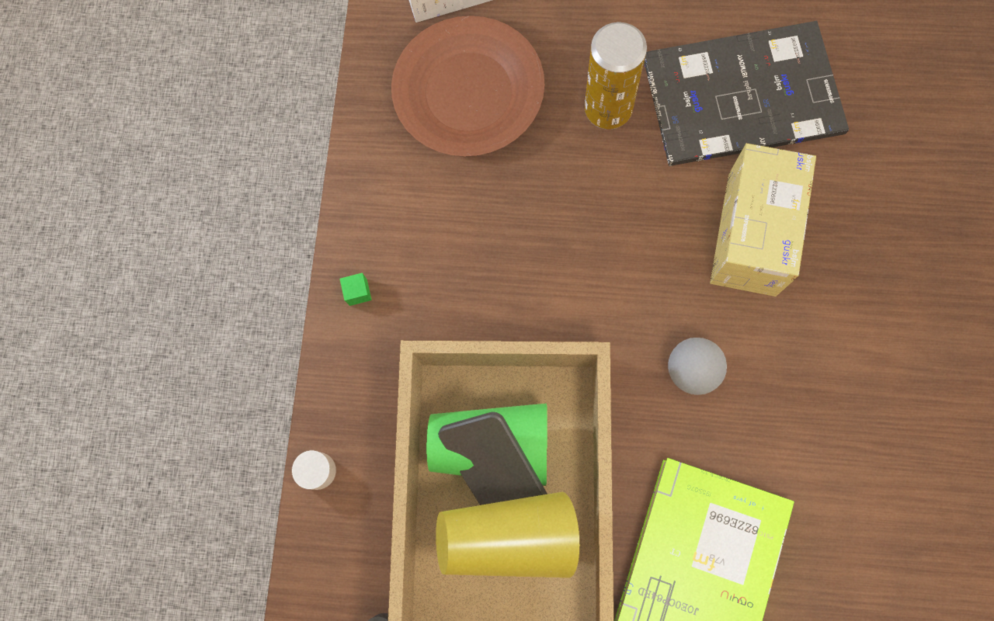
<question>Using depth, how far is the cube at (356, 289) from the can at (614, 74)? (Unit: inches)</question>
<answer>13.3 inches or so.</answer>
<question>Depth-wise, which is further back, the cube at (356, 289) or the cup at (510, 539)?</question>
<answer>The cube, it's more distant.</answer>
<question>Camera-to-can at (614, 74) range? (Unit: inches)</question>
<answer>32.3 inches, roughly.</answer>
